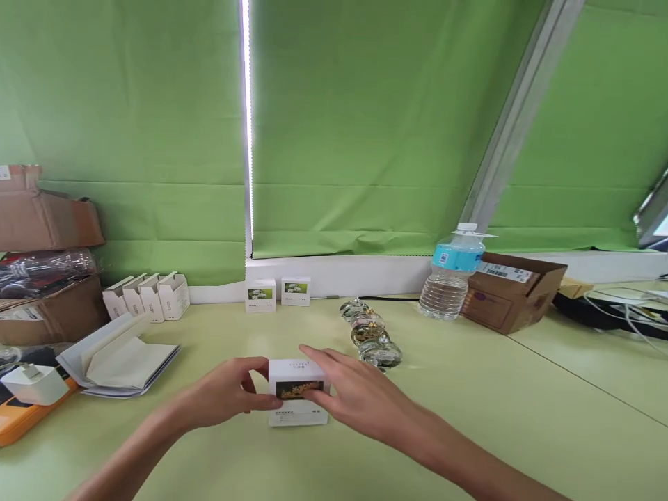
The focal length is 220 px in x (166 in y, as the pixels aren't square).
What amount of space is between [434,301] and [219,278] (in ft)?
1.858

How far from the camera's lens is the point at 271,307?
55.4 cm

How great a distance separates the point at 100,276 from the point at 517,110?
1.177m

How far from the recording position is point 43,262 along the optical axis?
1.041 feet

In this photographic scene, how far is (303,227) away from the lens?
667 millimetres

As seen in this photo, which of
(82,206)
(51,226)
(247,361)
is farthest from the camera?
(82,206)

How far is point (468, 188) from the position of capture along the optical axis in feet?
2.568

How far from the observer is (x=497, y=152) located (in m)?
0.708

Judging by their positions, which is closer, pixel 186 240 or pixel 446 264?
pixel 186 240

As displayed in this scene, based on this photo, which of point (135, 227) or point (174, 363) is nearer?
point (174, 363)

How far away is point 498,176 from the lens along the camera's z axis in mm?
750

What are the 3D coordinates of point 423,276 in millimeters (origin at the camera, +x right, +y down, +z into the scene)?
(257, 104, 747)

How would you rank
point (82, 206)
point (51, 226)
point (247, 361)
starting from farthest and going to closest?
1. point (82, 206)
2. point (51, 226)
3. point (247, 361)

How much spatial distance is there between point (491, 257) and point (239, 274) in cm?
65.8

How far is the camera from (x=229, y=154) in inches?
17.58

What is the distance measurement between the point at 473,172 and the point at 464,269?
16.71 inches

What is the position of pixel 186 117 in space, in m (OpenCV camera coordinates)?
(-0.316, -0.382, 0.401)

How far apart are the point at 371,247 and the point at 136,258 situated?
0.696m

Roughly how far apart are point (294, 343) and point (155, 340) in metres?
0.296

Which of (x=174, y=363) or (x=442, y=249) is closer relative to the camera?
(x=174, y=363)

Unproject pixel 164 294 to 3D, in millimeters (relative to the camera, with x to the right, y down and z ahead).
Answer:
(-390, 136, 431)

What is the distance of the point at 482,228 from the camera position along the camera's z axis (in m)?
0.832

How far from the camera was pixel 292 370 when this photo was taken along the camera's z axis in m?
0.287
